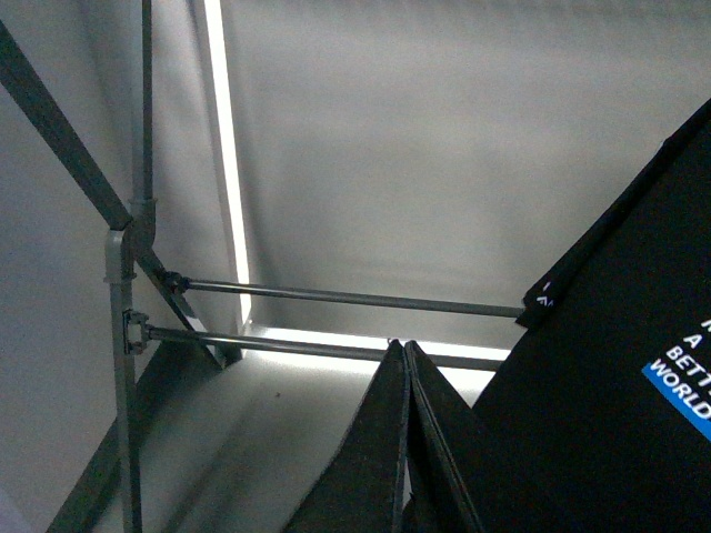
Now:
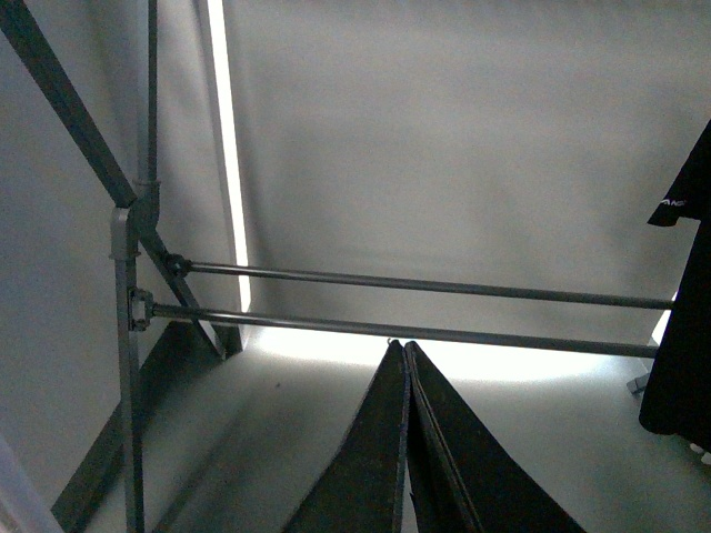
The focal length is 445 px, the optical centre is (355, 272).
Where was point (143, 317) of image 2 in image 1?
[140, 340]
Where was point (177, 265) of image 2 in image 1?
[174, 283]
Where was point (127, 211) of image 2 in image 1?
[121, 233]
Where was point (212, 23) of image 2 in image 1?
[208, 30]
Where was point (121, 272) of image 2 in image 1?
[116, 293]
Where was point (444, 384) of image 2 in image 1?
on the gripper
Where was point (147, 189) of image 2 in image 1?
[142, 208]
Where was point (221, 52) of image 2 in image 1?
[218, 59]
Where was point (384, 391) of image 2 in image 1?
on the gripper
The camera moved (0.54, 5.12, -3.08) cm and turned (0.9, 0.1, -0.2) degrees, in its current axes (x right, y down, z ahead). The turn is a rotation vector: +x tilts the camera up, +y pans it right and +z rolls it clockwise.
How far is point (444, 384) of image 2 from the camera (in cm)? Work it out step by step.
In image 1: it moves with the camera, so can't triangulate
Depth ~ 8.3 cm
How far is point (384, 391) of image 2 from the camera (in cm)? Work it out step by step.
In image 1: it moves with the camera, so can't triangulate
Depth ~ 8.0 cm
